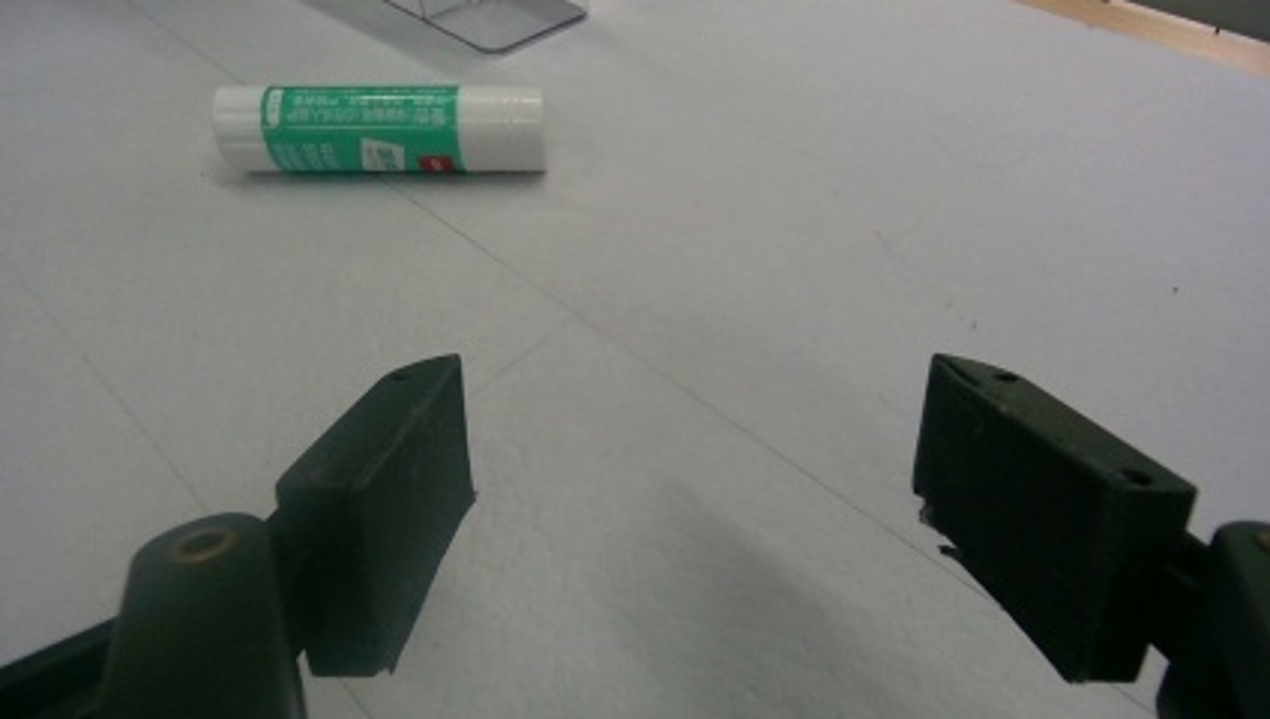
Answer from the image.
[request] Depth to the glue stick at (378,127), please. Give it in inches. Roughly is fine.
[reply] The depth is 8in.
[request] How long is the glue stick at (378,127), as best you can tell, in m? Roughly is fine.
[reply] About 0.10m, I think.
